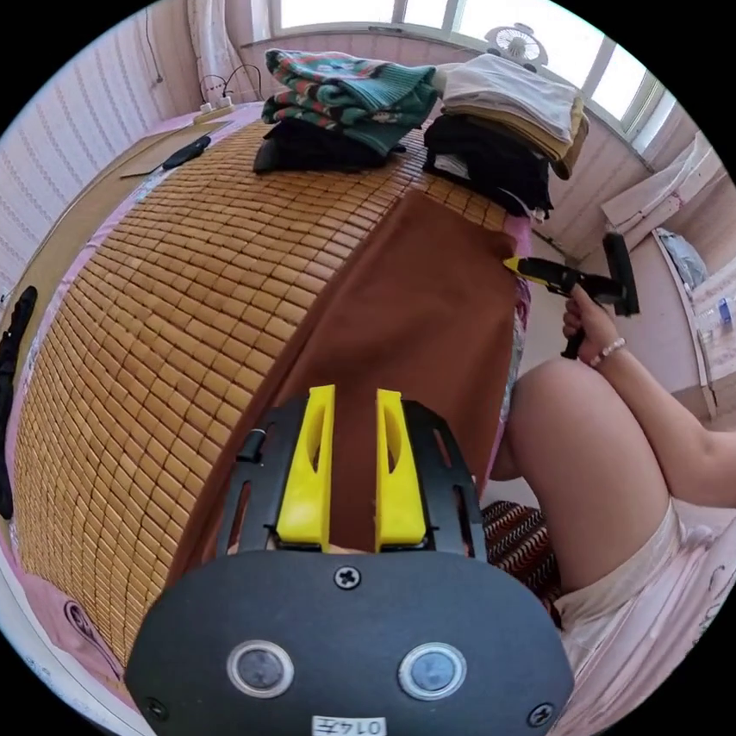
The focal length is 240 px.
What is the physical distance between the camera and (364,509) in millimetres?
194

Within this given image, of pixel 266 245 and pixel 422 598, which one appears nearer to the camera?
pixel 422 598

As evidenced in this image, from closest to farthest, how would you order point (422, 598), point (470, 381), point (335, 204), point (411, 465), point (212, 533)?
point (422, 598), point (411, 465), point (212, 533), point (470, 381), point (335, 204)

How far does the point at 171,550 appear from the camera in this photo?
6.69 inches

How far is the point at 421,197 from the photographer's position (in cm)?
37.0

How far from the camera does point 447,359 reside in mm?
270

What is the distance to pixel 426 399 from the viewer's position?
25.2 centimetres

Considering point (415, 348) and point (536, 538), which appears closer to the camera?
point (415, 348)

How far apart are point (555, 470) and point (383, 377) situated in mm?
229

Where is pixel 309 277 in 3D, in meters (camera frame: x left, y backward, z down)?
(0.073, -0.294, -0.117)

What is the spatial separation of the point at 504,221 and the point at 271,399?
1.687 ft

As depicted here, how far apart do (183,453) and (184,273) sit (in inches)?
10.16

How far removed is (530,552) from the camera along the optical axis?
14.31 inches

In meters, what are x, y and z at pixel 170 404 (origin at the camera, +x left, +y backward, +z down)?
(0.233, -0.227, 0.039)

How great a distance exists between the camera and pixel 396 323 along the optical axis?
0.278m

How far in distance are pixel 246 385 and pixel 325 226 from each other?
255 mm

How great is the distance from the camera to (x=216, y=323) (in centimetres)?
26.7

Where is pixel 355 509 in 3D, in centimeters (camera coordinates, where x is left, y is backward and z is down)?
(1.0, -19.3, 12.5)

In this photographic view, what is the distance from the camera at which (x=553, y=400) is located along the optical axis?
239 mm

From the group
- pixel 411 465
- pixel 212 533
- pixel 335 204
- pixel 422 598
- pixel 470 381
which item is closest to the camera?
pixel 422 598

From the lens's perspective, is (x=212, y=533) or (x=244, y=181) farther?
(x=244, y=181)

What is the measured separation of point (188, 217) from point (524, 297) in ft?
1.980

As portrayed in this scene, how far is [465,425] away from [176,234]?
541 millimetres
